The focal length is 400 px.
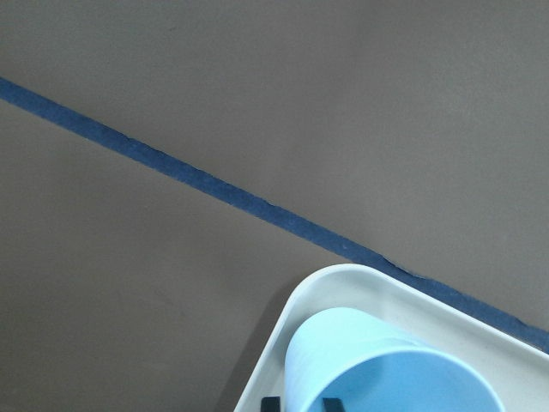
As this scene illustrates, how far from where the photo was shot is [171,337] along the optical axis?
0.207 metres

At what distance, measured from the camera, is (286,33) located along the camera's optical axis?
8.24 inches

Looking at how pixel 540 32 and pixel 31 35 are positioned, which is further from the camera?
pixel 540 32

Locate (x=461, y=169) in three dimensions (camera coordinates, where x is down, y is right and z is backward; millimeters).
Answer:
(-21, 103, -220)

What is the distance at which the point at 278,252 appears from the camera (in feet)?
0.693

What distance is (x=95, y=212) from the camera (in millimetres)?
202

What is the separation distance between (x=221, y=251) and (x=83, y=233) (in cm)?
7.0

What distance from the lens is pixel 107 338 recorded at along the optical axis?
0.203 m

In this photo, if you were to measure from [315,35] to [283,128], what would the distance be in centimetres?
5.2

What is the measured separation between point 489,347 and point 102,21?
0.869 ft

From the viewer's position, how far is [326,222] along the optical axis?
0.213 metres

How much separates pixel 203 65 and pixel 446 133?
135 mm

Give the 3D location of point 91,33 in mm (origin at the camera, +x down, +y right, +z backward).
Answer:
(-88, -92, -200)

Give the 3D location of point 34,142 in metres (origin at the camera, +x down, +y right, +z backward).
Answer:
(-0.033, -0.120, -0.199)

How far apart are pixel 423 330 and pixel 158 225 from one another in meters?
0.152

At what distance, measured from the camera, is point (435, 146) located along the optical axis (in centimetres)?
21.8

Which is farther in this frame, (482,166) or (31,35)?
(482,166)

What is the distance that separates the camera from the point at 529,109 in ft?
0.731

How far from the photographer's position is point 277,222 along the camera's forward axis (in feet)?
0.692

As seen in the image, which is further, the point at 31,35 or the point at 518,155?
the point at 518,155

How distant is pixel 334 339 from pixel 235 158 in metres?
0.102
